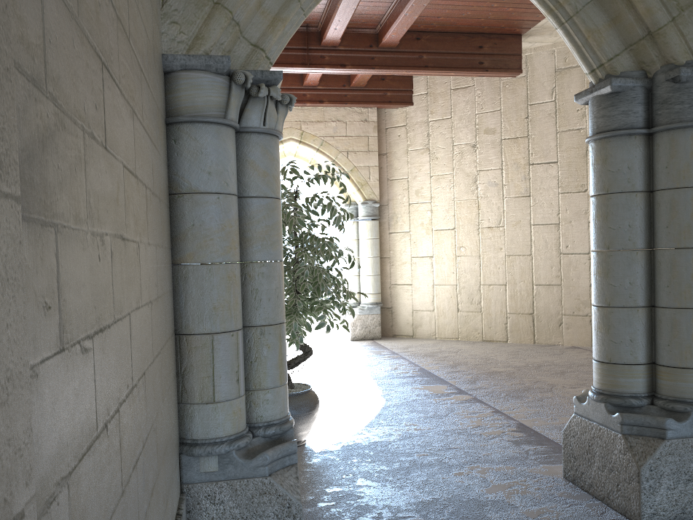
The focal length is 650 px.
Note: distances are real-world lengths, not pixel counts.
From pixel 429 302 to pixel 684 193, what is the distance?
18.6 feet

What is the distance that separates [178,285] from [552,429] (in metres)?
2.62

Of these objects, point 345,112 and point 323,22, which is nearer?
point 323,22

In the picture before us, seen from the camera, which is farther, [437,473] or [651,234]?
[437,473]

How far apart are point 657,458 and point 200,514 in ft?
5.58

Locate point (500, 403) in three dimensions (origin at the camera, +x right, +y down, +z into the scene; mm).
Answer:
(1089, 1009, 4516)

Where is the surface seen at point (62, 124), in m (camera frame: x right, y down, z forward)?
(-0.32, -0.15, 0.74)

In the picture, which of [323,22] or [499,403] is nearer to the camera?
[499,403]

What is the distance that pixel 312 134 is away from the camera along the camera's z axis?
26.5ft

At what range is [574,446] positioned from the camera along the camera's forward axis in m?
2.88

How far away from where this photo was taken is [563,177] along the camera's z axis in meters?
7.15

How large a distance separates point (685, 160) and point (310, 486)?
6.91 feet

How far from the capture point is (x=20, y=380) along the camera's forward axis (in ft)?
1.81

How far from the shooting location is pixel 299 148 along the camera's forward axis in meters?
8.11

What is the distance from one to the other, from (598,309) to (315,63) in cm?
454

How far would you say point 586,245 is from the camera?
7023mm

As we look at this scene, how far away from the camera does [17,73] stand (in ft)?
1.92

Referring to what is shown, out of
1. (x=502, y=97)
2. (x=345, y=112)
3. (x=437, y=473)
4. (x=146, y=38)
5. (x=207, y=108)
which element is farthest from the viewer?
(x=345, y=112)

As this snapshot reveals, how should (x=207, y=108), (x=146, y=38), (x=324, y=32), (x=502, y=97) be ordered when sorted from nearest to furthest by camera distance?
(x=146, y=38)
(x=207, y=108)
(x=324, y=32)
(x=502, y=97)

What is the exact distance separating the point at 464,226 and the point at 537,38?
221 cm

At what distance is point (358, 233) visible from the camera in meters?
8.32

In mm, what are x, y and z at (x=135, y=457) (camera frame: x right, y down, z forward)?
(-387, 362, 1170)

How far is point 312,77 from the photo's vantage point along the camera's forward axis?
7.55 m
